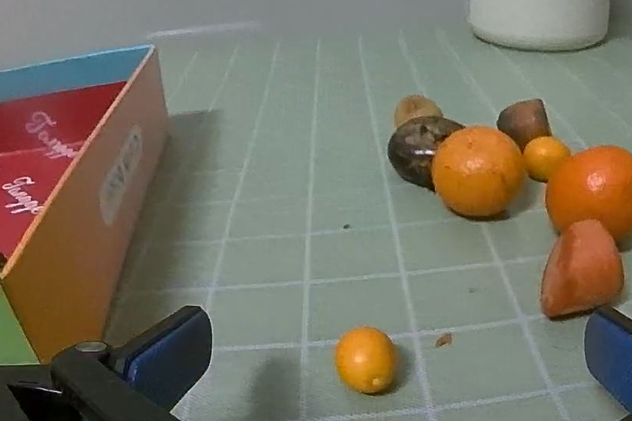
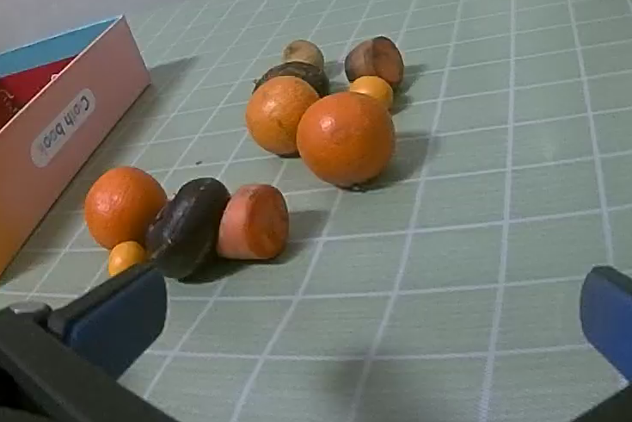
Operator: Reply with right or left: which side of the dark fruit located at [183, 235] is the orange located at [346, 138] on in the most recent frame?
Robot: right
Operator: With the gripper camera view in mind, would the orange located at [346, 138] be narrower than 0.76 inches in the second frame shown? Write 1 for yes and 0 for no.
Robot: 0
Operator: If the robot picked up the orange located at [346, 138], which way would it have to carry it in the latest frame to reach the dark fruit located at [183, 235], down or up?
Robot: down
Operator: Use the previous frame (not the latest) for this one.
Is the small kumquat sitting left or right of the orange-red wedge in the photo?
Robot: left
